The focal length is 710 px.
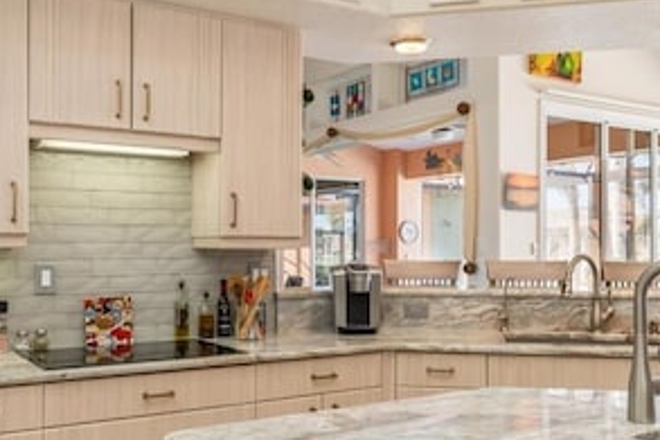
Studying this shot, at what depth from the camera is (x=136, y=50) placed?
115 inches

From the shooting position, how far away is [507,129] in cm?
554

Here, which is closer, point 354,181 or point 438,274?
point 438,274

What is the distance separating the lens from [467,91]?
19.1ft

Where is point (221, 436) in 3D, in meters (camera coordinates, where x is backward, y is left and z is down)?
(-1.39, 0.22, 0.43)

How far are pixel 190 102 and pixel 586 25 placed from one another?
1779 millimetres

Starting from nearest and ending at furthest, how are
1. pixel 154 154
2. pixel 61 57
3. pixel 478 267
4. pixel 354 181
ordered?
1. pixel 61 57
2. pixel 154 154
3. pixel 478 267
4. pixel 354 181

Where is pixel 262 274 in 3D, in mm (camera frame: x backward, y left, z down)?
(-3412, 326, 265)

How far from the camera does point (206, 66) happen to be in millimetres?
3097

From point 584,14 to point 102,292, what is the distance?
2.38 meters

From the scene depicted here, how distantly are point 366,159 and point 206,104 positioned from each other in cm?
661

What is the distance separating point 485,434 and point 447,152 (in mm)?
7582

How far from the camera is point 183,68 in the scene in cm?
304

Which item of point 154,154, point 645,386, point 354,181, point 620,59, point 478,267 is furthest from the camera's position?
point 354,181

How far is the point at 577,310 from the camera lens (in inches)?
140

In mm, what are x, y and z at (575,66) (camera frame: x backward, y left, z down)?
(-5920, -1986, -1228)

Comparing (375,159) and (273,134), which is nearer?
(273,134)

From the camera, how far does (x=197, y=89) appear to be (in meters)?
3.07

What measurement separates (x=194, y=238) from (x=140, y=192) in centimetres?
32

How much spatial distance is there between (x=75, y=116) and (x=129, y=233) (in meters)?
0.63

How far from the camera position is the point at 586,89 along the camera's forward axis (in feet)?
20.4

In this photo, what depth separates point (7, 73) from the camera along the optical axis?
264 centimetres

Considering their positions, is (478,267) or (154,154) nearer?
(154,154)
